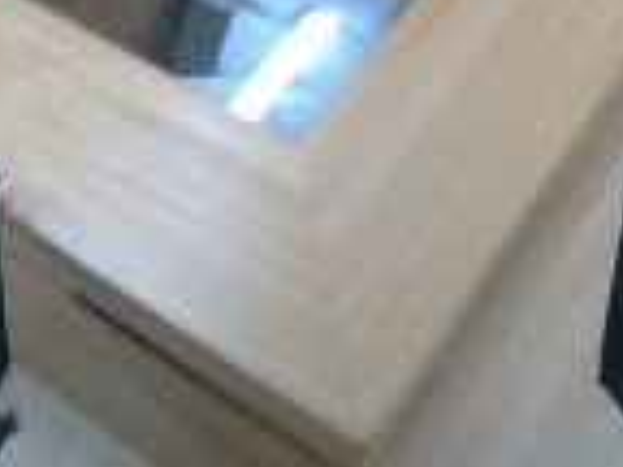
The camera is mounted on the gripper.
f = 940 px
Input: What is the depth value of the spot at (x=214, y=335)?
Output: 93 mm
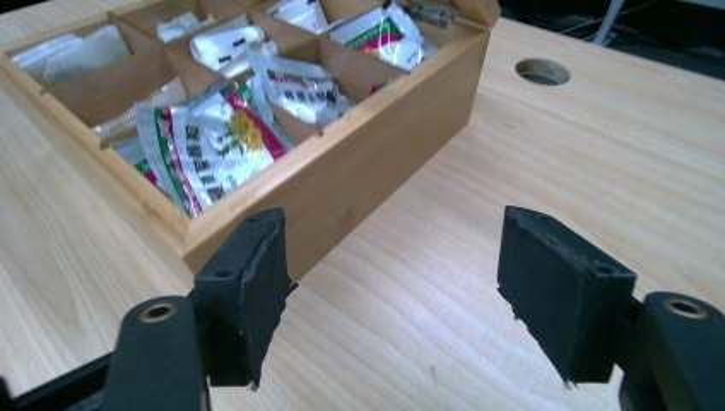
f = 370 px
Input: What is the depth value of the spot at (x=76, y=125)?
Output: 178 mm
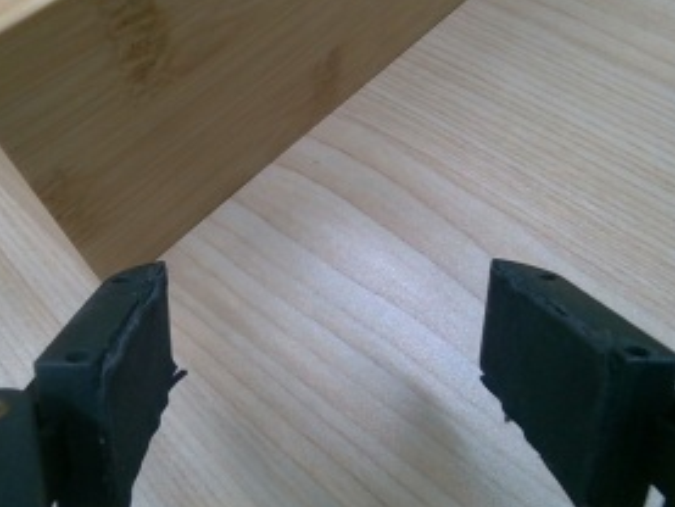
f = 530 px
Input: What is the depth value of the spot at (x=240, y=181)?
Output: 147 mm
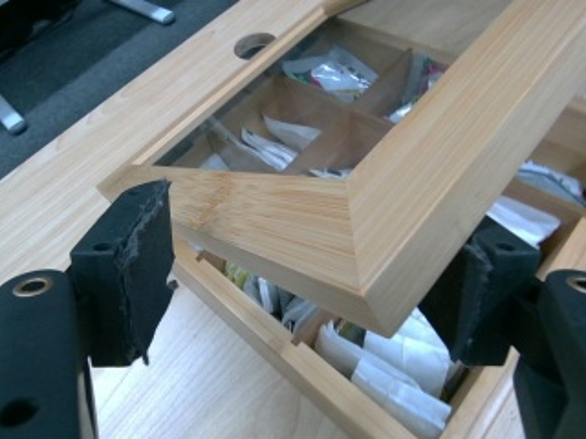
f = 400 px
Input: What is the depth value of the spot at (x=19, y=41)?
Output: 1766 mm
